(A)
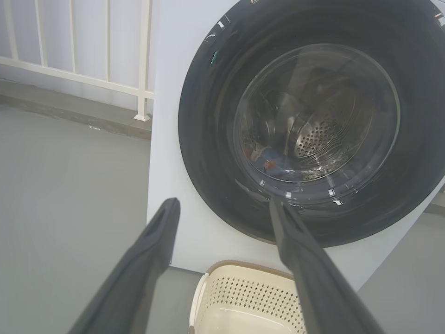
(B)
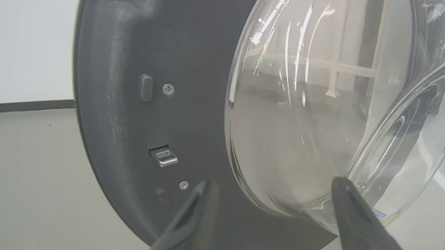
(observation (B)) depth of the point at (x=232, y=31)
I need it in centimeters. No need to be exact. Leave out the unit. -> 19
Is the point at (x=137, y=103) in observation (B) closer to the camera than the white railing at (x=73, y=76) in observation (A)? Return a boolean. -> True
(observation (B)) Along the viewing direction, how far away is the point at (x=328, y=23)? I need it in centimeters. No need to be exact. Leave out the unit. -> 20
